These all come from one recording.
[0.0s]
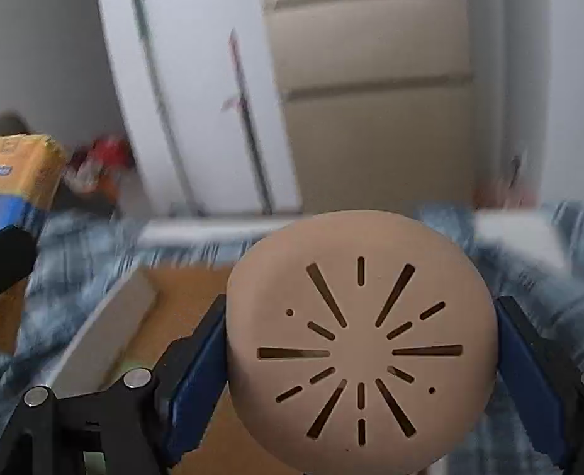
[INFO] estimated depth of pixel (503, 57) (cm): 120.5
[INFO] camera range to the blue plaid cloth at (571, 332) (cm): 17.1
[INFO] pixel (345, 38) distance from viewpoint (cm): 86.5
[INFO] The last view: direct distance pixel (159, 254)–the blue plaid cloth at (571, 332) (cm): 36.9
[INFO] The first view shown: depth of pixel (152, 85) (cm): 155.6
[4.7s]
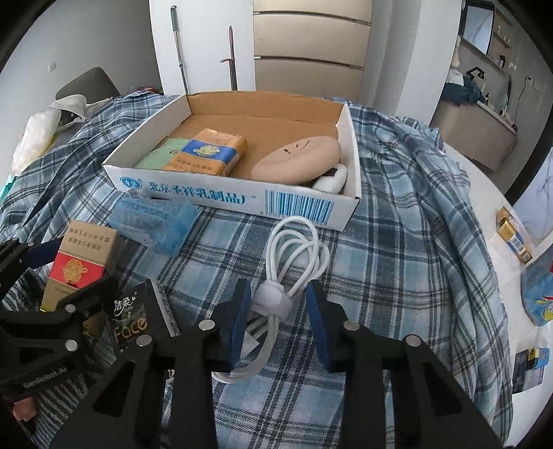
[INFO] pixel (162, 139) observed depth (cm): 24.1
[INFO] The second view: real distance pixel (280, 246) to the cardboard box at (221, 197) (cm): 5.8
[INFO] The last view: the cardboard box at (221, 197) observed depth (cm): 15.9
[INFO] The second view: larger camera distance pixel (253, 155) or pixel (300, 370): pixel (253, 155)
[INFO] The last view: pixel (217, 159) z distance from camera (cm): 18.1
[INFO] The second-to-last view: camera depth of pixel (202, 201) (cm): 187.6
